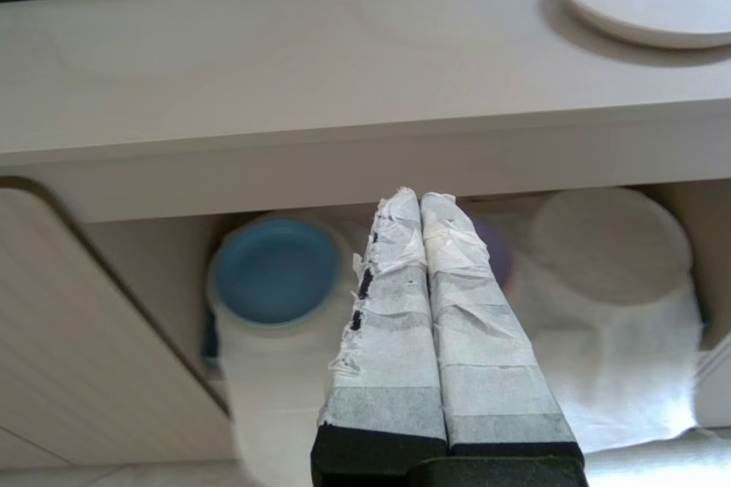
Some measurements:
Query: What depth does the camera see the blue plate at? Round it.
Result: I'd estimate 84 centimetres.
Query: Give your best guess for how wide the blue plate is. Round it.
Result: Somewhere near 20 centimetres.
